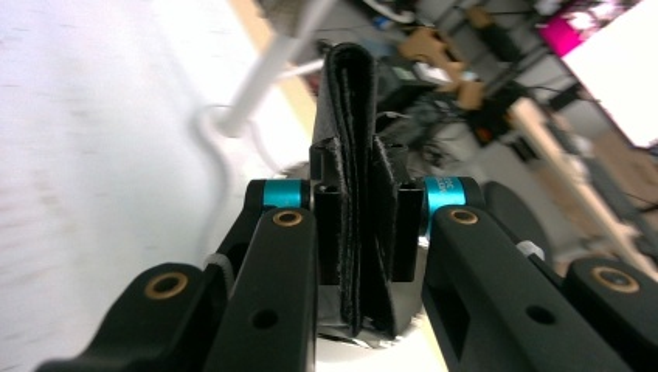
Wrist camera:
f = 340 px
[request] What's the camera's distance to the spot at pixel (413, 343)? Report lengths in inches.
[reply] 13.0 inches
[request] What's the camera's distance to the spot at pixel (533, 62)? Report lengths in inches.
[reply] 99.6 inches
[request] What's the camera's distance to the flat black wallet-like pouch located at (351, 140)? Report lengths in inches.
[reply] 3.9 inches
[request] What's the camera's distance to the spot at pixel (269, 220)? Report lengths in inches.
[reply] 3.0 inches
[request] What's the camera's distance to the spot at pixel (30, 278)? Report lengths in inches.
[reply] 7.4 inches
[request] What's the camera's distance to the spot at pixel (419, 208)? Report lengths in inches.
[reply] 3.4 inches
